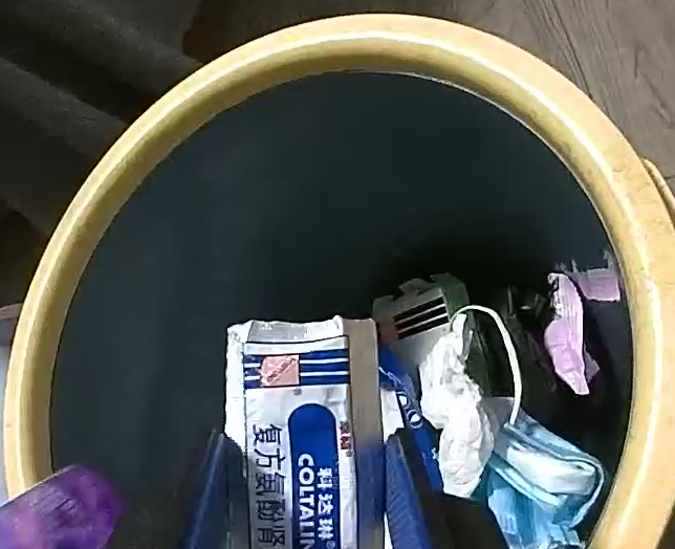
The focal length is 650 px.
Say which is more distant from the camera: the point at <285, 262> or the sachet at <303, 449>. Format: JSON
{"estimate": "point at <285, 262>"}
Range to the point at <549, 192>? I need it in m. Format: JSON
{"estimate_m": 0.223}
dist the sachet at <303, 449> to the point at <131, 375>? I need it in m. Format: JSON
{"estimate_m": 0.199}
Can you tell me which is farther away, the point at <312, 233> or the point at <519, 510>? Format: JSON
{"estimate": "point at <312, 233>"}
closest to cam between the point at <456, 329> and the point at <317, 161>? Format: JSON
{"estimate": "point at <317, 161>"}
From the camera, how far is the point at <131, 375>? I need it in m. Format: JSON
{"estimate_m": 0.292}
